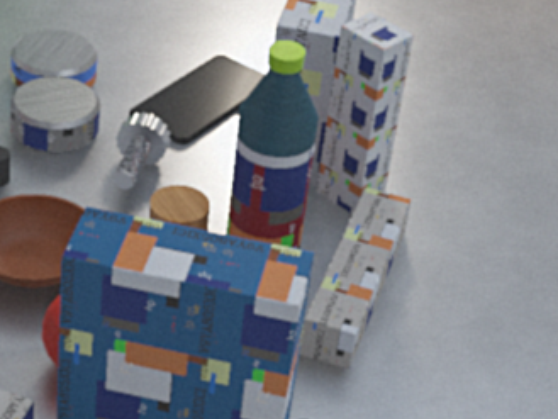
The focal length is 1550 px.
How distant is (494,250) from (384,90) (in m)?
0.18

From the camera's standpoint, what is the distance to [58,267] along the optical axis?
4.297ft

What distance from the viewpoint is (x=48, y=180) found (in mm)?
1408

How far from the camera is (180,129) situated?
147.9cm

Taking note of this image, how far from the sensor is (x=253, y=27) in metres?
1.66

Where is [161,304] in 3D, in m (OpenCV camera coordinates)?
(-0.077, 0.062, 1.023)

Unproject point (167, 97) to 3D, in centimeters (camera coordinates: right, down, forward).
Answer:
(-11.0, -11.0, 152.0)

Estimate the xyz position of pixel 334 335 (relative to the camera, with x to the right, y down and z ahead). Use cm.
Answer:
(4.4, 9.9, 123.9)

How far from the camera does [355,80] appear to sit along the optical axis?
1.34 meters

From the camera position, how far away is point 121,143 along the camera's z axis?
1430 mm

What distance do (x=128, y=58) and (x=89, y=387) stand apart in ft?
1.88

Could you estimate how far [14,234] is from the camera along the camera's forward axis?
1.33 meters

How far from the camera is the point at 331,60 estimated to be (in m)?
1.36

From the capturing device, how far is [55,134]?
4.672 ft
